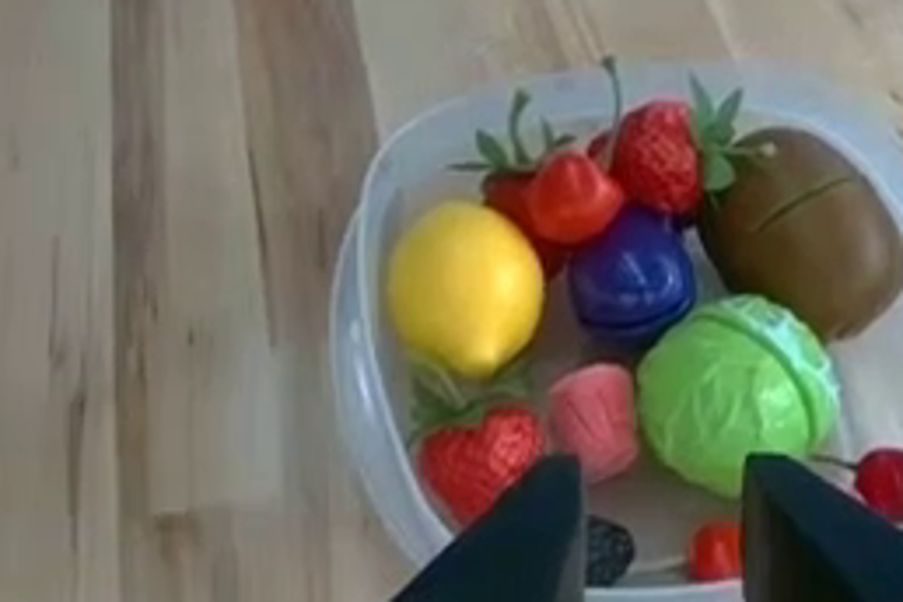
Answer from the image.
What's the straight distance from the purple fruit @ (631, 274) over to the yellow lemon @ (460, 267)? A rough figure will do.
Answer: roughly 5 cm
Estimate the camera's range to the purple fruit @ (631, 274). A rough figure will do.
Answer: roughly 31 cm
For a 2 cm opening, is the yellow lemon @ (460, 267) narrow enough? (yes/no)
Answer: no
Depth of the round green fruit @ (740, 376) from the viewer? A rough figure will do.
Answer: roughly 29 cm
